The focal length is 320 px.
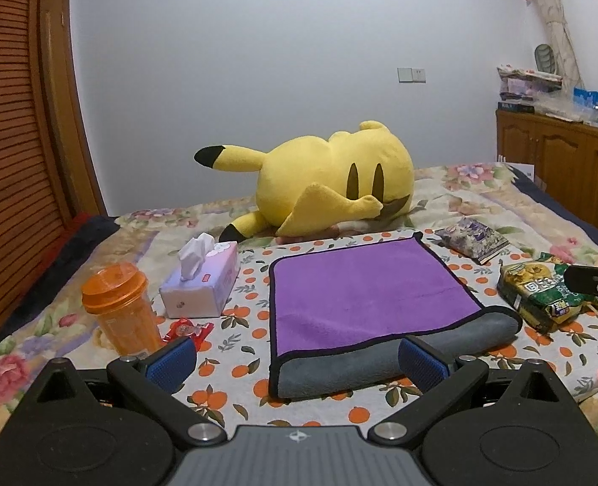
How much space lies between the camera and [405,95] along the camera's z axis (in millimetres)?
1618

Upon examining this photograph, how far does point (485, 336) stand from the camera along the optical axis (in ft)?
1.009

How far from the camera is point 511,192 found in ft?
2.791

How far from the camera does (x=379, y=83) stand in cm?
159.2

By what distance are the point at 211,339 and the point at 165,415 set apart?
36.7cm

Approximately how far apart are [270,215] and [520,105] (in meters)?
1.683

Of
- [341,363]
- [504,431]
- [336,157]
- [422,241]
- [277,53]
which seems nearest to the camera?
[504,431]

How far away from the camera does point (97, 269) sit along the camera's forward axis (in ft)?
2.083

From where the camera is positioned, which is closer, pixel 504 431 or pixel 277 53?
pixel 504 431

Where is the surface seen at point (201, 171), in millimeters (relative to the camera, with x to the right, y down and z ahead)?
(-573, -423, 1761)

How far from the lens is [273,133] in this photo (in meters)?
1.696

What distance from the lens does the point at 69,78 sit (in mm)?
1333

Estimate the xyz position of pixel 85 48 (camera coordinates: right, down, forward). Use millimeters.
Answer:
(-1337, -1265, 1353)

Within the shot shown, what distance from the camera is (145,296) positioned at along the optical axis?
12.52 inches

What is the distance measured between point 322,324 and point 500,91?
2.039 meters

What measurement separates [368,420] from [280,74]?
171.2 cm

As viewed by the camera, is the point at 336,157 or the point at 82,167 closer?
the point at 336,157

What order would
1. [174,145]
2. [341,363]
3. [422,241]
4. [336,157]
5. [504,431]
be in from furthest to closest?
[174,145]
[336,157]
[422,241]
[341,363]
[504,431]

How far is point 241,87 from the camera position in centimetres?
157.9

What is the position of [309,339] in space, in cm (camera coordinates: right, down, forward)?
(1.3, 11.8, 37.6)

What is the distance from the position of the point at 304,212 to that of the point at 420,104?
4.695ft

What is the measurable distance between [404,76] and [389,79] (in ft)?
0.312
